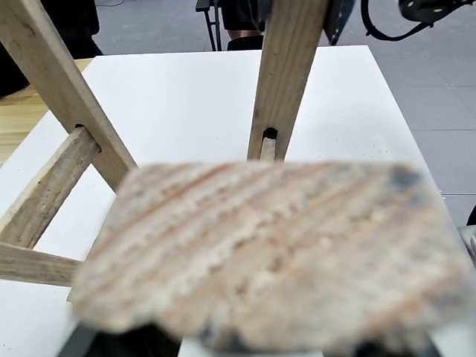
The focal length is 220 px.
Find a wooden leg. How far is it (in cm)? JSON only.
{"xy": [30, 39], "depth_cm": 10.1}
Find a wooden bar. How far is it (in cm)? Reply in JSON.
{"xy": [40, 202], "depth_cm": 11.4}
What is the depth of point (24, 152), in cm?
36.3
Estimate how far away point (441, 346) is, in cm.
21.2
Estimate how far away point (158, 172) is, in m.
0.070
